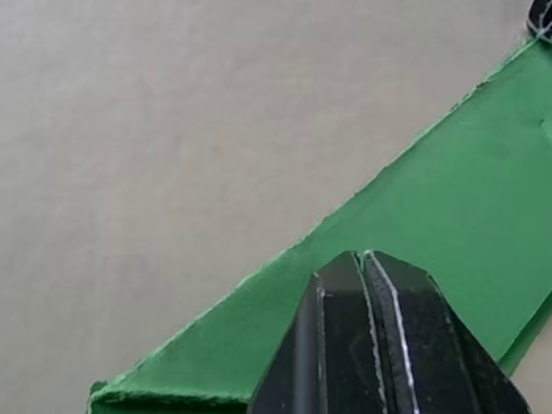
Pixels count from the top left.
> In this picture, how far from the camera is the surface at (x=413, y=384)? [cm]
about 6.2 centimetres
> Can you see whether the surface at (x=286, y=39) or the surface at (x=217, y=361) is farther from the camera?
the surface at (x=286, y=39)
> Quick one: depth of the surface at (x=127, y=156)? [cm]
about 11.8 centimetres
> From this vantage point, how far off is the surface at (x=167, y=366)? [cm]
about 9.3 centimetres
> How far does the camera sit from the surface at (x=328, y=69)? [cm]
about 12.8 centimetres
